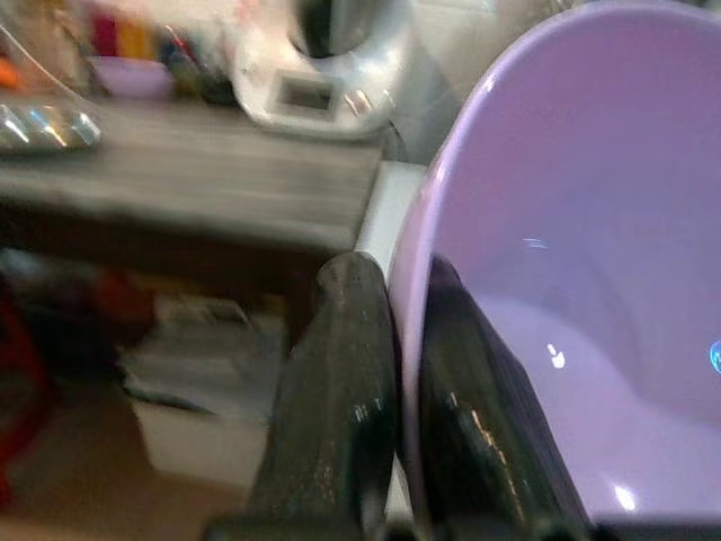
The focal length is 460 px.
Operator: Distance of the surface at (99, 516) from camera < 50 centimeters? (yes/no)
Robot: No
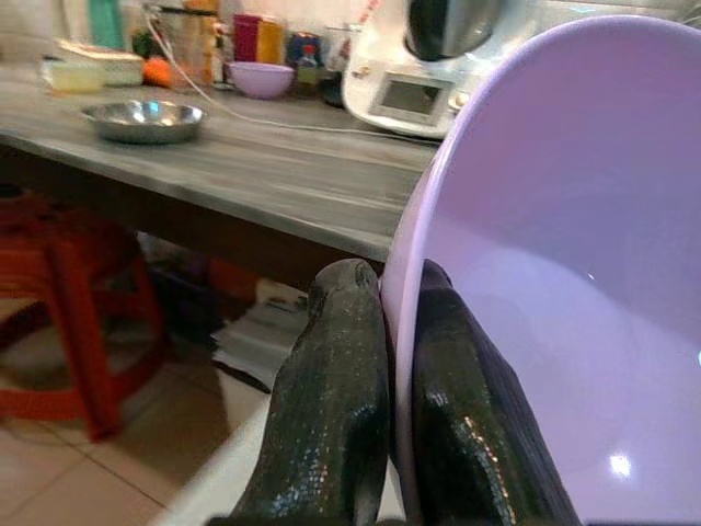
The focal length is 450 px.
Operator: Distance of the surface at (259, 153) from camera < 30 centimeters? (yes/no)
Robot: No
